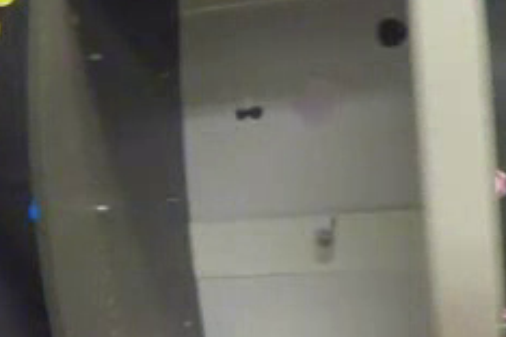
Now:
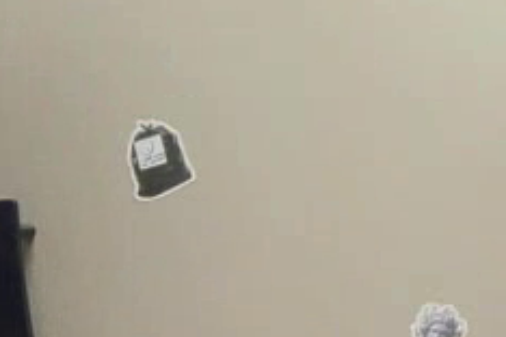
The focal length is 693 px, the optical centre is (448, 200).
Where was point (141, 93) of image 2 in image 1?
moved
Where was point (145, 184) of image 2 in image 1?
moved
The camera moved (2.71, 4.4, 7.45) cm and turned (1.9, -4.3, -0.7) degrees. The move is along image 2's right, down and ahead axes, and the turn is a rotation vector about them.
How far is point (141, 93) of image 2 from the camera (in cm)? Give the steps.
In image 1: it moved, so can't triangulate
Depth: about 39.0 cm
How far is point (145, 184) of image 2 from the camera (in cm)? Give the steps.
In image 1: it moved, so can't triangulate
Depth: about 39.1 cm
